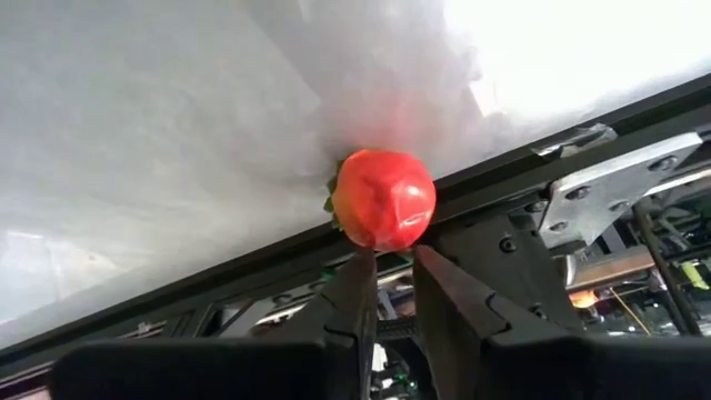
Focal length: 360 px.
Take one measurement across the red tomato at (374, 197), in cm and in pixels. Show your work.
Physical size ≈ 3.2 cm
Opposite edges: (335, 188), (433, 211)
Size in pixels = √((433 - 335)² + (211 - 188)²) = 101 px
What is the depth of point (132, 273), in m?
0.165
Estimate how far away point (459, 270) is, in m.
0.087
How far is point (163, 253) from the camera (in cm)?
15.3
